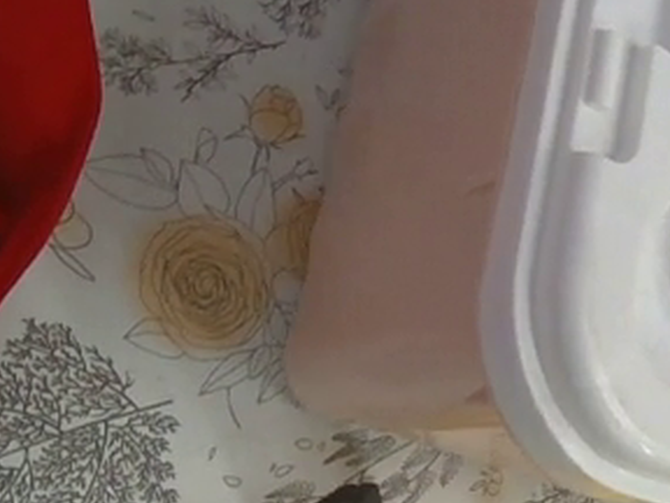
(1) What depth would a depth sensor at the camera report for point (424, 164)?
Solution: 252 mm
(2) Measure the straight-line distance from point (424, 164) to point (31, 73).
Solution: 89 mm
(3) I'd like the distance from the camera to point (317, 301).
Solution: 295 mm
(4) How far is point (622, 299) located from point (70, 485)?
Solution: 165 mm
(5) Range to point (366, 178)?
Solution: 285 mm
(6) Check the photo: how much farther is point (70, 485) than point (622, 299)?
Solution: 107 mm
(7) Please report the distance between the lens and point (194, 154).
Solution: 308 mm
